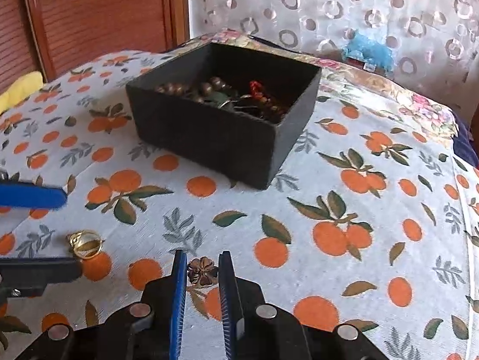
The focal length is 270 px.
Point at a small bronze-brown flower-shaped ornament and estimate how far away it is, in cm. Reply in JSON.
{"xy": [203, 271], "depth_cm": 12.0}
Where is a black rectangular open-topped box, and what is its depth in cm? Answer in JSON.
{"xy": [217, 132], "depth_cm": 17.4}
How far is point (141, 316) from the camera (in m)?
0.07
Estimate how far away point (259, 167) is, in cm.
17.4
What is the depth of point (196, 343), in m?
0.12
